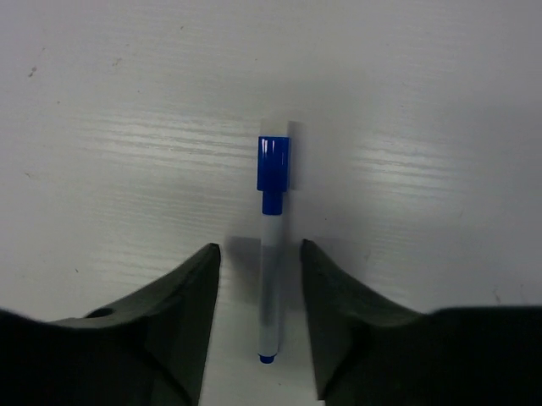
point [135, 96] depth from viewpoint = 0.153 m
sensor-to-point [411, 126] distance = 0.136 m
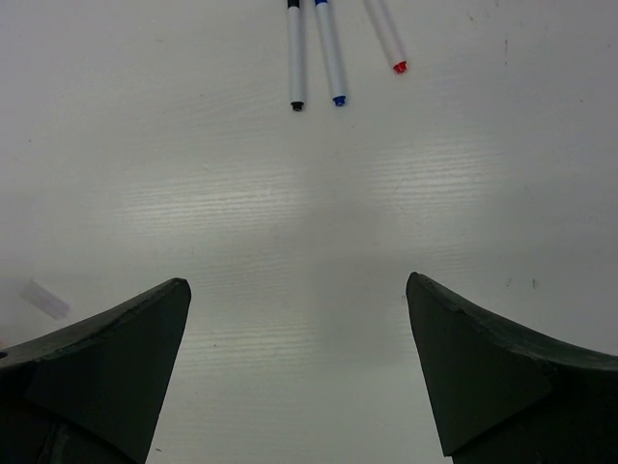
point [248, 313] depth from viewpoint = 0.298 m
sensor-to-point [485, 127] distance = 0.265 m
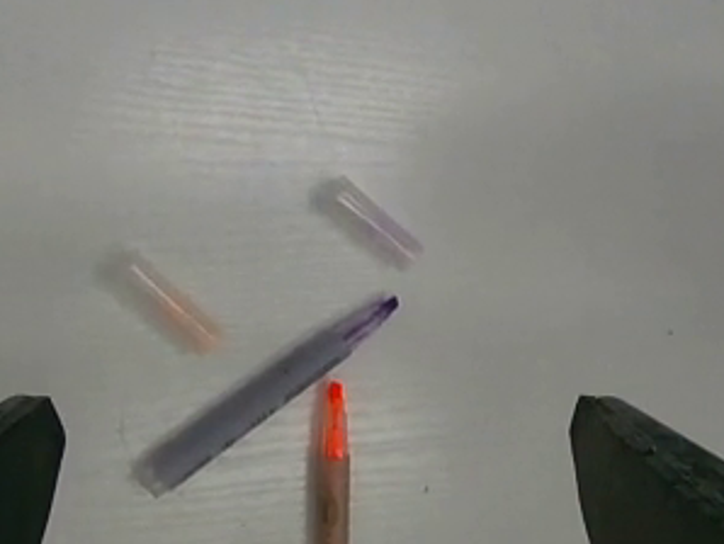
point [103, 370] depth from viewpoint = 0.295 m
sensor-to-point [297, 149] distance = 0.318 m
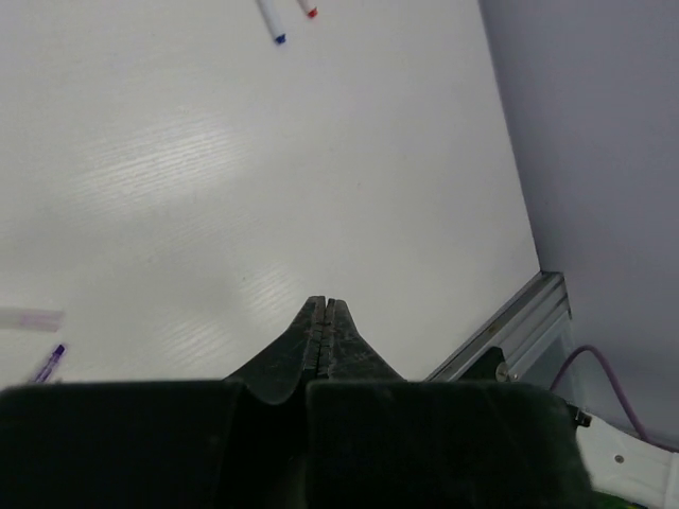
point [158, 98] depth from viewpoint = 0.306 m
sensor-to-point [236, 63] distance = 0.342 m
